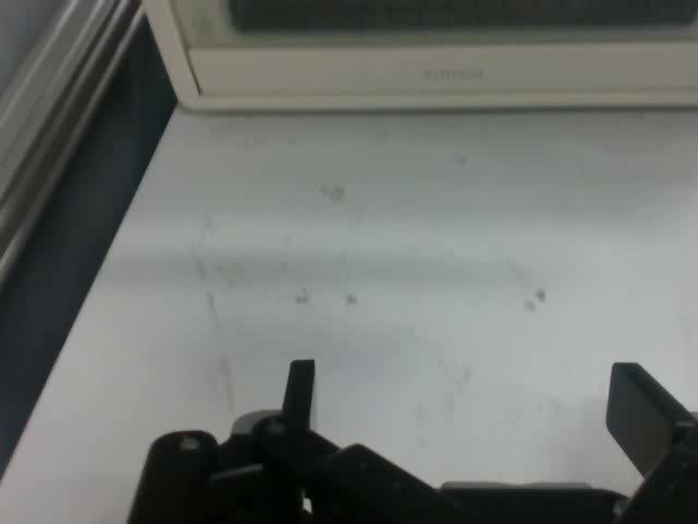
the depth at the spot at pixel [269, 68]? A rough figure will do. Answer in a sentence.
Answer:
Looking through the camera, the spot at pixel [269, 68] is about 47 centimetres away.
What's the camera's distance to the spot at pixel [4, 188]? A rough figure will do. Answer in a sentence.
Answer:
The distance from the camera to the spot at pixel [4, 188] is 61 centimetres.
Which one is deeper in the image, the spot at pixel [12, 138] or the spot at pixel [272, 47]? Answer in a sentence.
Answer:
Out of the spot at pixel [272, 47] and the spot at pixel [12, 138], the one further from the camera is the spot at pixel [12, 138].
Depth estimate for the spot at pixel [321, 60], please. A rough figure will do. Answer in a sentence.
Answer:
The spot at pixel [321, 60] appears at a camera distance of 46 centimetres.
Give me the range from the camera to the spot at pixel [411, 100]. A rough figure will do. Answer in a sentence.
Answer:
The spot at pixel [411, 100] is at a depth of 48 centimetres.
